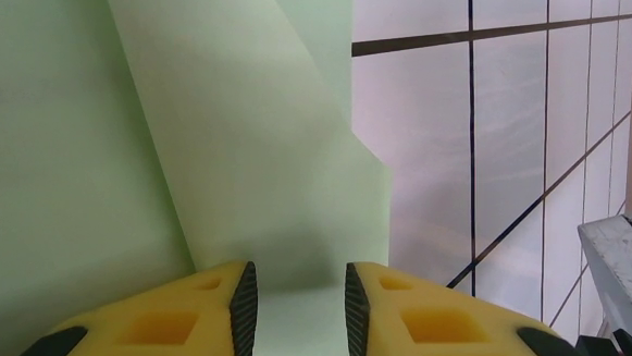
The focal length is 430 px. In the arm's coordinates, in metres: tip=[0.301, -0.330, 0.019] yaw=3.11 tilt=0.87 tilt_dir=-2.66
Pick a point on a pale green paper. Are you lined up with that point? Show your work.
Pale green paper: at (275, 186)
Spot straight below the gripper: (264, 266)
Error right in the picture ~ 0.002 m
Error up in the picture ~ 0.019 m
Picture right, in the arm's axes = (cos(yaw), sin(yaw)) = (cos(3.11), sin(3.11)) = (-1.000, 0.032)
Picture up, in the arm's axes = (-sin(yaw), cos(yaw)) = (-0.032, -1.000)
Move = error right * picture right + error up * picture up = 0.002 * (-1.000, 0.032) + 0.019 * (-0.032, -1.000) = (-0.003, -0.019) m
Goal = tip + move = (0.301, -0.330) + (-0.003, -0.019) = (0.298, -0.349) m
Distance to move = sqrt((-0.003)**2 + (-0.019)**2) = 0.019 m
Lined up (within 0.02 m)? 0.019 < 0.02, so yes
